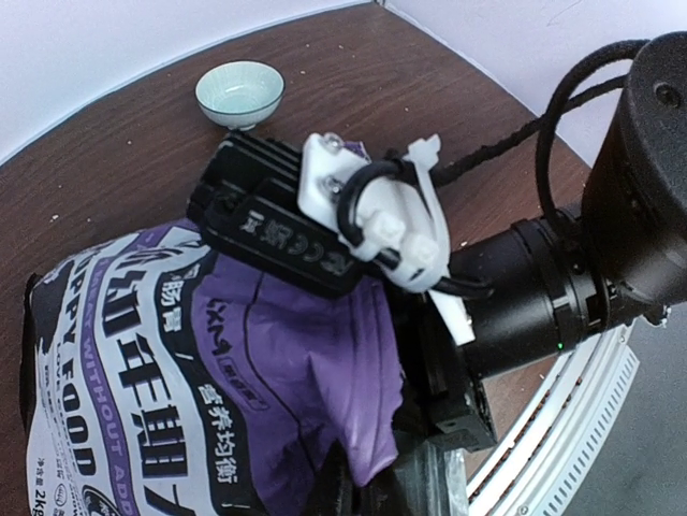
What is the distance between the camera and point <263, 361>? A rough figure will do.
It's about 10 centimeters away.
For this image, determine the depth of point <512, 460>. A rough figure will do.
Roughly 32 centimeters from the viewpoint.
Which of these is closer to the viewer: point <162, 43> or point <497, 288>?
point <497, 288>
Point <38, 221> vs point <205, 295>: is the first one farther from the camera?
yep
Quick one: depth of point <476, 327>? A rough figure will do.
Close to 12 centimeters.
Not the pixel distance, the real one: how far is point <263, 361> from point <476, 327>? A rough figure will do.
Around 7 centimeters, point to point.
